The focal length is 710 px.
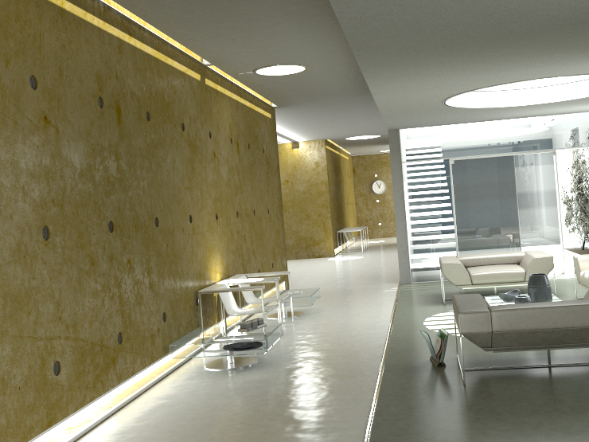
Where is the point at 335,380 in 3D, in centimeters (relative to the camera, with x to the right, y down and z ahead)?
(35, 135, 600)

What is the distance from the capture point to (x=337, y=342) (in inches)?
299

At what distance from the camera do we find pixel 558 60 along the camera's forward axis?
6.73 meters

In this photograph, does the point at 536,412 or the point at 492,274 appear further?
the point at 492,274

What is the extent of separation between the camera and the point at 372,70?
6.53 m

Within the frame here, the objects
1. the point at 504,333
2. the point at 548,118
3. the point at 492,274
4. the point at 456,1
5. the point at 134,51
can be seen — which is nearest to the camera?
the point at 456,1

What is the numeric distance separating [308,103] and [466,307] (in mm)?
7581

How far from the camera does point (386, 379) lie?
5868mm

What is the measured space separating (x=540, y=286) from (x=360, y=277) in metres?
6.25

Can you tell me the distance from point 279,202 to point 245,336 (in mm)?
6063

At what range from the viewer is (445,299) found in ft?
32.8

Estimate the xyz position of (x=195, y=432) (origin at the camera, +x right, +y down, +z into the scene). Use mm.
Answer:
(-680, 1452, 4925)

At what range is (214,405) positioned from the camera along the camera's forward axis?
555 cm

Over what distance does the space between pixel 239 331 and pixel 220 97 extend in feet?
11.6

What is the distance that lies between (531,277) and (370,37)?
3943 mm

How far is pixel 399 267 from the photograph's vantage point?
12320 millimetres

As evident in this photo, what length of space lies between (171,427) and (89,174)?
1.97m

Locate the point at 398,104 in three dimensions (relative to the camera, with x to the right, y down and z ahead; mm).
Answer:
(1345, -1504, 9059)

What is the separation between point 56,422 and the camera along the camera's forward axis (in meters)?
4.73

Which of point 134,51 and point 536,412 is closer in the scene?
point 536,412

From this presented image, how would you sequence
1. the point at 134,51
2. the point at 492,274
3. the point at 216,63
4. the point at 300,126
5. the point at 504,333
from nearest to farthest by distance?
1. the point at 504,333
2. the point at 134,51
3. the point at 216,63
4. the point at 492,274
5. the point at 300,126

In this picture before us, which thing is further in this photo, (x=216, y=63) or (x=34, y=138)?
(x=216, y=63)

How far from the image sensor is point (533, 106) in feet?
34.0
